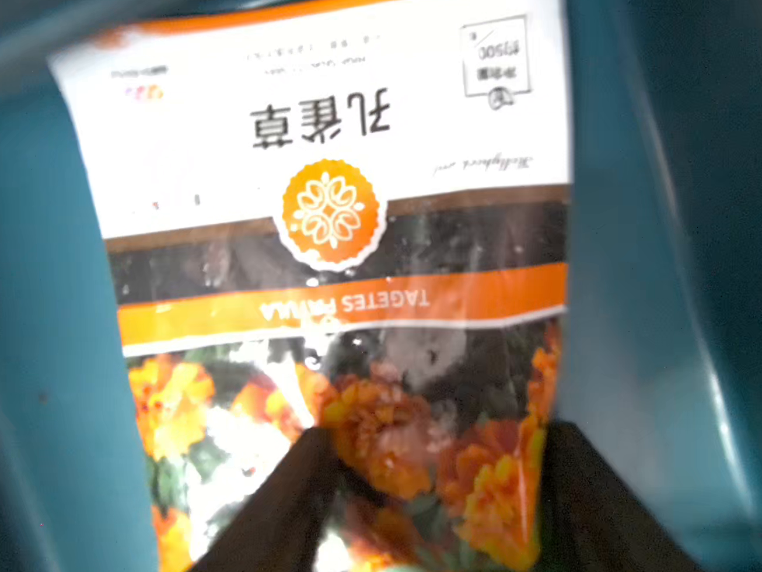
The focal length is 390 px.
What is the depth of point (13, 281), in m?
0.096
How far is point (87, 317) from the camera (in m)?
0.097
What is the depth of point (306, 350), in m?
0.091
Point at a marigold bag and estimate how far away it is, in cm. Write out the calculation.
Location: (328, 152)
Endpoints: (121, 336), (565, 269)
Apparent span = √((565 − 121)² + (336 − 269)²) = 449 px
True span ≈ 10.6 cm
Distance from the camera = focal length × true span ÷ apparent span = 390 × 10.6 ÷ 449 = 9.2 cm
